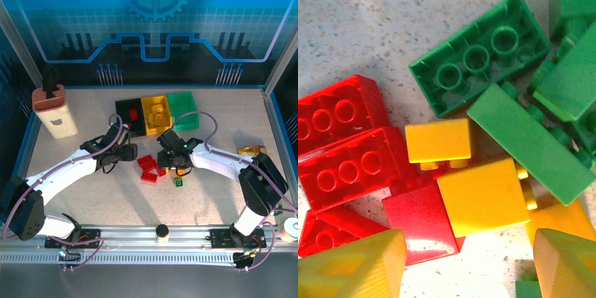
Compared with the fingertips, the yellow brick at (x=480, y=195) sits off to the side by 0.2 inches right.
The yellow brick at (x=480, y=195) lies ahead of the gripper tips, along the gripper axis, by 1.1 inches.
